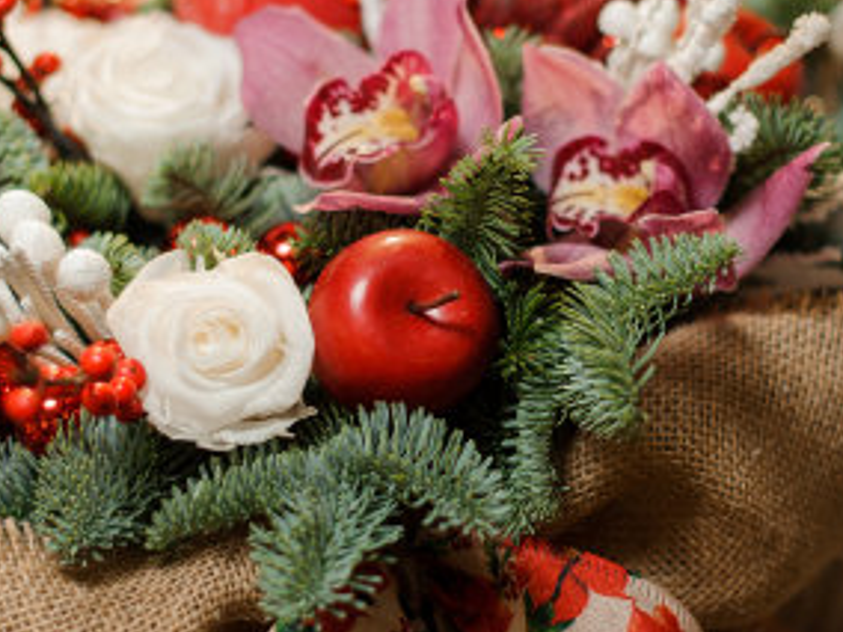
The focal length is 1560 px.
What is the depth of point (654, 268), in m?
0.451
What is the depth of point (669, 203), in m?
0.480
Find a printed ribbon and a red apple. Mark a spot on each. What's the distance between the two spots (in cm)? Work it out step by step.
Printed ribbon: pixel (509, 612), depth ~ 46.6 cm
Red apple: pixel (402, 321), depth ~ 44.5 cm
Gap across the image ~ 9.3 cm
Depth gap = 46.6 - 44.5 = 2.1 cm
Straight-line distance = sqrt(gap across the image**2 + depth gap**2) = sqrt(9.3**2 + 2.1**2) = 9.5 cm
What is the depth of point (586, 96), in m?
0.497
